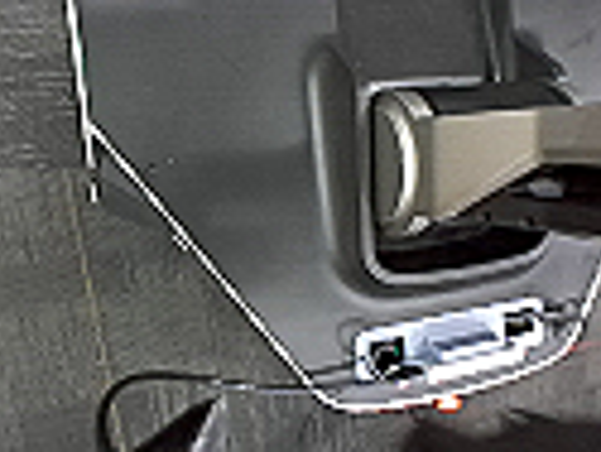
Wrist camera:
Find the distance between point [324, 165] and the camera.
397 millimeters.

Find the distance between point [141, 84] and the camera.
350 millimeters.

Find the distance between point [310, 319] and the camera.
397 millimeters.

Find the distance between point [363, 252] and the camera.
392 millimeters.

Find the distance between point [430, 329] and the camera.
437 millimeters.

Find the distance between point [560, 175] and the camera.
289 millimeters.

